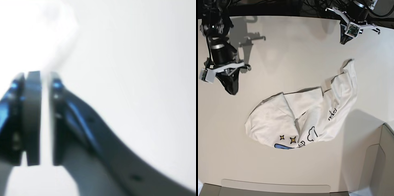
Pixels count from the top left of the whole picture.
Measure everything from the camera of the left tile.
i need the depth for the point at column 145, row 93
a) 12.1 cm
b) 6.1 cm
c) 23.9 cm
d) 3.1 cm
c
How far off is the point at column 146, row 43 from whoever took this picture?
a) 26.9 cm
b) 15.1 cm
a
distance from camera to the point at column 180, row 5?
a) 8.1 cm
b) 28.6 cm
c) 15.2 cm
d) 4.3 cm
b
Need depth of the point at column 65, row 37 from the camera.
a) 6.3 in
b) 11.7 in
b
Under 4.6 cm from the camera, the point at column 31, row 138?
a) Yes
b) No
b
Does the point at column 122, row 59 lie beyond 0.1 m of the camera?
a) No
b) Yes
b
